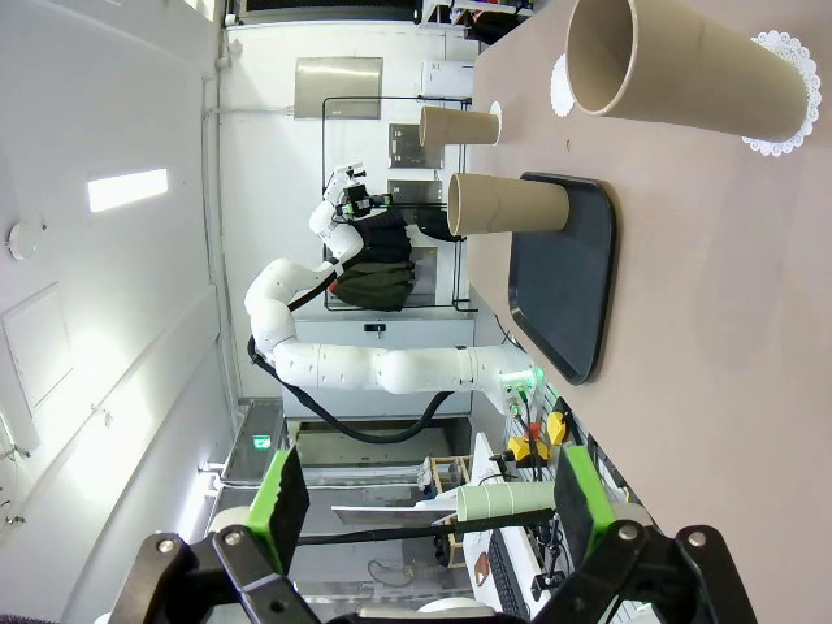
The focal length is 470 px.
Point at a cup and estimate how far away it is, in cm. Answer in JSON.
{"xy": [486, 204], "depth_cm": 58.7}
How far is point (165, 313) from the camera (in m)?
3.090
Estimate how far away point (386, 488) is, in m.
3.853
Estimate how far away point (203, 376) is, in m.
3.970
